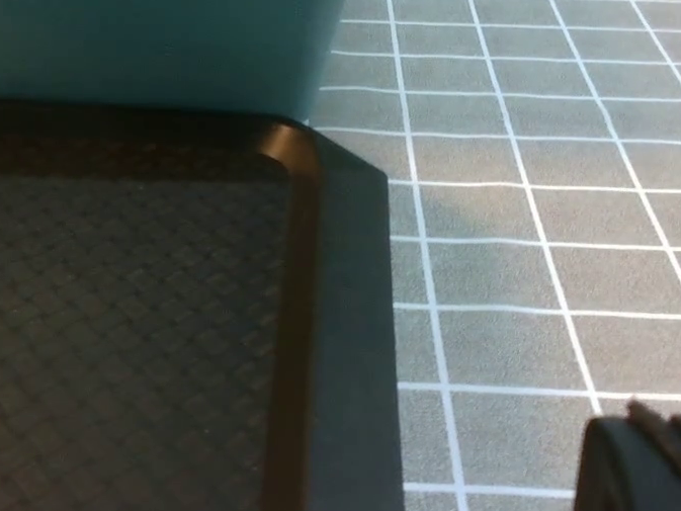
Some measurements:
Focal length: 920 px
[request] Which is the more distant of the spot at x=294, y=391 and the spot at x=225, y=73?
[reply] The spot at x=225, y=73.
[request] I want to know how far the spot at x=79, y=207 is from the camera.
[reply] 14.1 inches.
[request] How far does the spot at x=72, y=424 lie from the point of view of this shot?
[reply] 10.7 inches.
[request] Which one is farther, camera-wise: the spot at x=514, y=181 or the spot at x=295, y=369?
[reply] The spot at x=514, y=181.
[request] what depth is the spot at x=56, y=37 at
[reply] 14.9 inches.
[request] Next, the distance between the spot at x=295, y=369 and the spot at x=79, y=207.
[reply] 4.9 inches.
[request] Let me check the distance from the spot at x=72, y=424 to the spot at x=514, y=181.
[reply] 8.4 inches.
